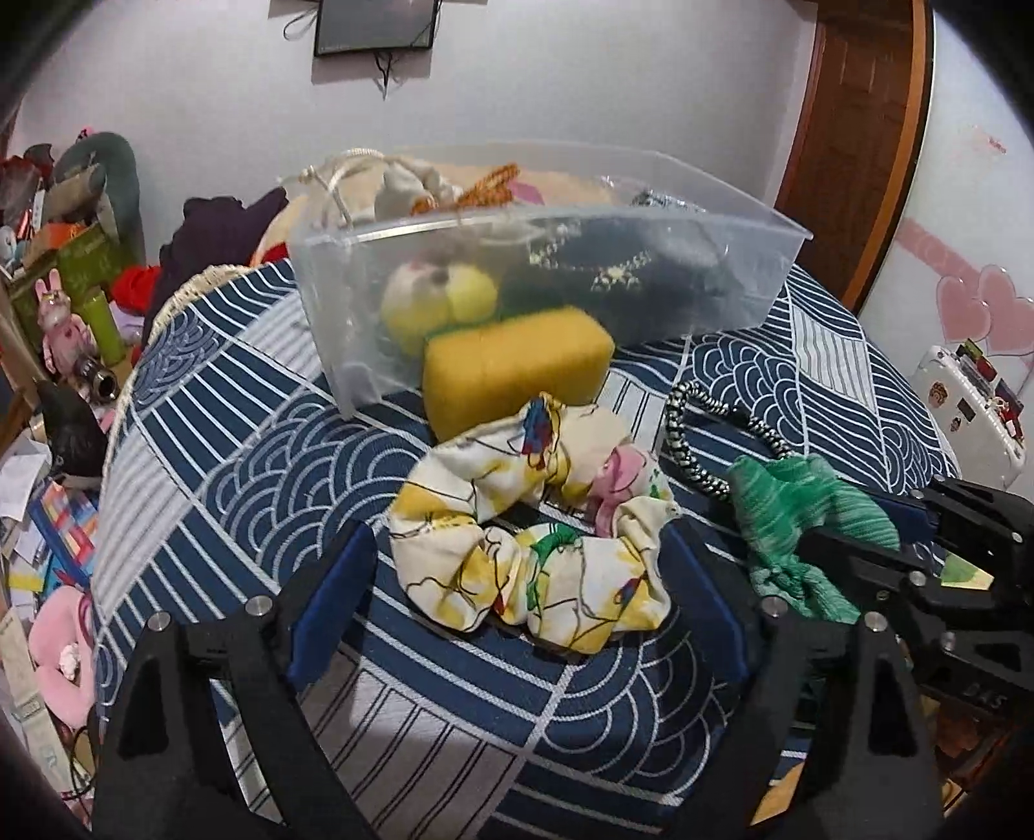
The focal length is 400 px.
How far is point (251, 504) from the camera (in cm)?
12.0
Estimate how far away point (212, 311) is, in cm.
19.5
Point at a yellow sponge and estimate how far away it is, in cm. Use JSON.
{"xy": [479, 371], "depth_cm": 11.8}
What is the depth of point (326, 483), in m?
0.130
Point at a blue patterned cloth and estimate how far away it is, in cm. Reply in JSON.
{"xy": [238, 468], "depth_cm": 12.9}
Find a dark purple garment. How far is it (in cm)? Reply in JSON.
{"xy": [220, 231], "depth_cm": 47.1}
